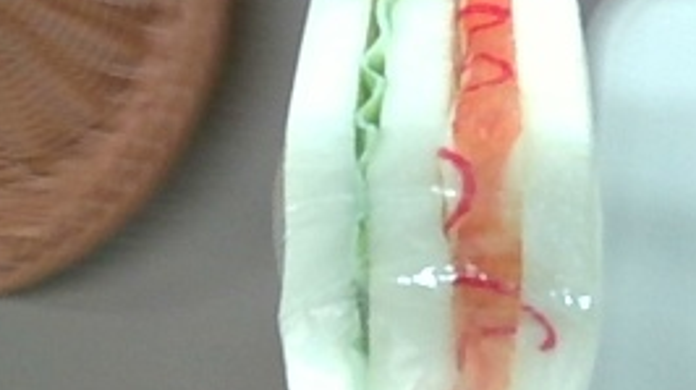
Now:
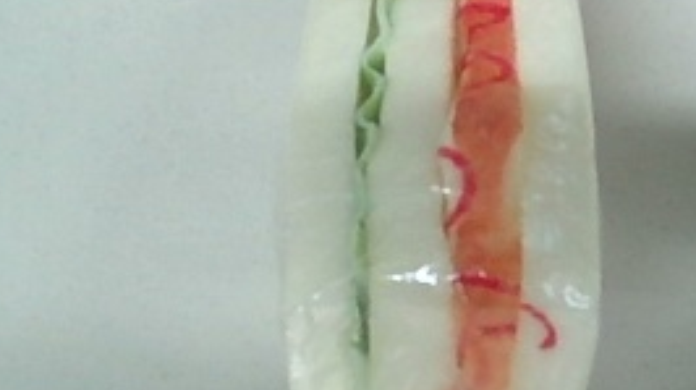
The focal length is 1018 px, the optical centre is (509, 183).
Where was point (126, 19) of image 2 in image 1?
out of view
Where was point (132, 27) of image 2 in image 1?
out of view
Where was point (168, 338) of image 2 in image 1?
out of view
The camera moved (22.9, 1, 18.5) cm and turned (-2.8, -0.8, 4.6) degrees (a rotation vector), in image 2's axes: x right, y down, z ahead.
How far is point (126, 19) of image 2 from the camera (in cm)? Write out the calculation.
Same point in image 1: out of view, so can't triangulate
Estimated depth ~ 24.7 cm
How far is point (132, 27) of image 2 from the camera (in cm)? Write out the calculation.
Same point in image 1: out of view, so can't triangulate
Estimated depth ~ 24.8 cm
